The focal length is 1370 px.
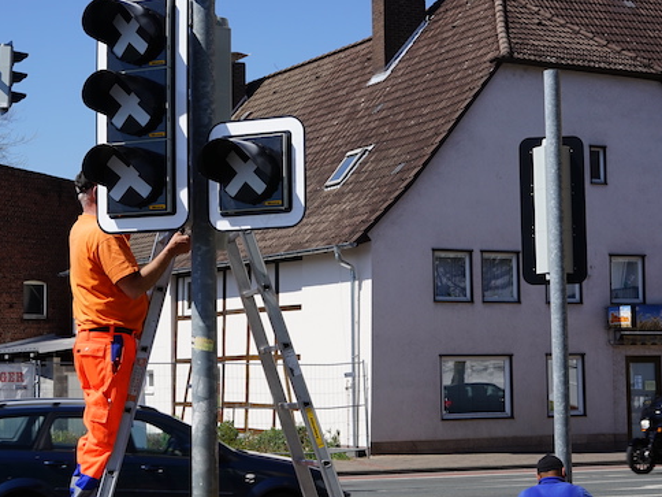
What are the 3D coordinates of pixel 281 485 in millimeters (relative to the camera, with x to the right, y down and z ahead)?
(-477, 2258, 13084)

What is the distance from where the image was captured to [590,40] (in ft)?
112

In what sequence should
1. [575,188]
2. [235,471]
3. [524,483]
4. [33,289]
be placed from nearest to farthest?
[575,188], [235,471], [524,483], [33,289]

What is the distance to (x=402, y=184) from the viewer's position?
30.9 meters

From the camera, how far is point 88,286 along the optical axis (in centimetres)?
652

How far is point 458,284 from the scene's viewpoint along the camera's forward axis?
31915 millimetres

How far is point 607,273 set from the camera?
110 feet

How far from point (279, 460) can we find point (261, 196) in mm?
7863

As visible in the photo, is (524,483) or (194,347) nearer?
(194,347)

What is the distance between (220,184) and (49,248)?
131ft

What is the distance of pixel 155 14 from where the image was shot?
5872mm

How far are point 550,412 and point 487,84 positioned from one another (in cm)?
795

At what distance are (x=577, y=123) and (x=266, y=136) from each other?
28311 mm

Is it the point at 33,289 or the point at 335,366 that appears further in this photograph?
the point at 33,289

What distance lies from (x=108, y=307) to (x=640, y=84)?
96.6 ft

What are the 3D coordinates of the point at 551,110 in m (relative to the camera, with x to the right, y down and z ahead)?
(1.11, -0.69, 6.92)

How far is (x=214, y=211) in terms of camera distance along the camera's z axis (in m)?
5.81

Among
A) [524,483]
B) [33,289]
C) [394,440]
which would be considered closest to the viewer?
[524,483]

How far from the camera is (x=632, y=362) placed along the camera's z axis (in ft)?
110

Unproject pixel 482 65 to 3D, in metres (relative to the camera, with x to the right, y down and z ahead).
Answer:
(3.55, -4.31, 32.36)

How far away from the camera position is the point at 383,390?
3048 cm

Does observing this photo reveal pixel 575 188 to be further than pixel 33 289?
No

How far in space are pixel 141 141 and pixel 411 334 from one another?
25.4 metres
